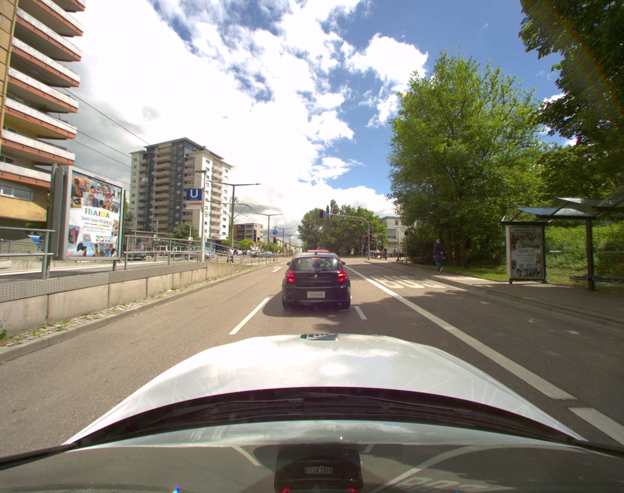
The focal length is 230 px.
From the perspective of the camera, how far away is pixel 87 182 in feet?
16.4

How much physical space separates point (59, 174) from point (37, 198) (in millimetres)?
27962

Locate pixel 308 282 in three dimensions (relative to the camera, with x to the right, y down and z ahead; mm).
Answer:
(-185, 860, 5405)

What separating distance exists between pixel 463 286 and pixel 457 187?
29.7ft

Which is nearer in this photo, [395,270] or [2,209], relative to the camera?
[395,270]

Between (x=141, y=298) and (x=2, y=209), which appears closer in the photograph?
(x=141, y=298)

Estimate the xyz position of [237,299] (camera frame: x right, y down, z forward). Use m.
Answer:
(-2.37, 1.60, 6.99)

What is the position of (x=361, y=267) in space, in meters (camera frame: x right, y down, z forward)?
(3.53, 1.75, 18.35)

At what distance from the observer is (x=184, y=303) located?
663 centimetres

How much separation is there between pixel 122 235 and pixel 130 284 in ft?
4.20

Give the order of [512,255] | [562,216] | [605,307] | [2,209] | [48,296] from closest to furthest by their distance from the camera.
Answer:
[48,296] < [605,307] < [562,216] < [512,255] < [2,209]

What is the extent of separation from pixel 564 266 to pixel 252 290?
15390mm

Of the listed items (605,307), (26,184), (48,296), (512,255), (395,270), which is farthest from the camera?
(26,184)

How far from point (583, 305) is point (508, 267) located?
3932mm

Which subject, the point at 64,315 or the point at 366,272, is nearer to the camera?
the point at 64,315

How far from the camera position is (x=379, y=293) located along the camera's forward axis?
300 inches

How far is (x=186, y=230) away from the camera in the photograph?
61.4 m

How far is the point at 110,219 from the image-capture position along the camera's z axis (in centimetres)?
557

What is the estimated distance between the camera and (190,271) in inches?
352

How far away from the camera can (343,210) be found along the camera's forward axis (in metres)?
72.3

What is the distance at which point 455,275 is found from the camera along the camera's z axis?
11496mm

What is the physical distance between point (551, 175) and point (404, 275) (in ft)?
78.3

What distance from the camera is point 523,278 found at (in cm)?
897
